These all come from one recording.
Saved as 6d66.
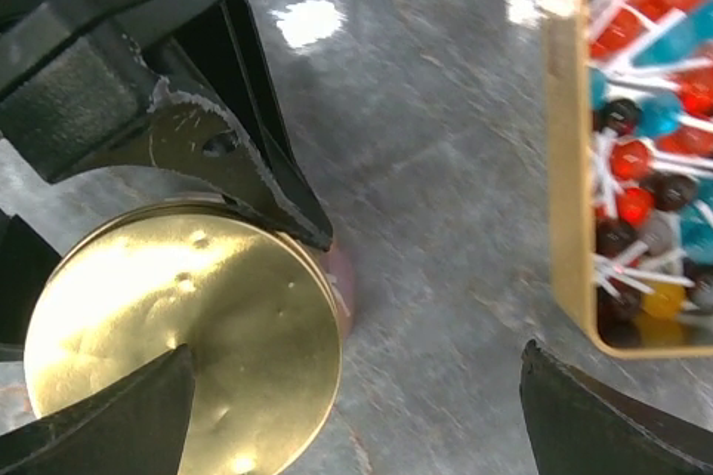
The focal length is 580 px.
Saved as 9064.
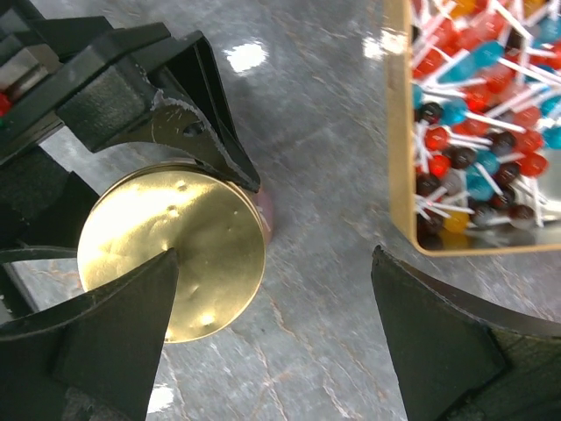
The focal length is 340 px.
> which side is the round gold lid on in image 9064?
left
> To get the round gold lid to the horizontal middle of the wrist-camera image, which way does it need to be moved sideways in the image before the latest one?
right
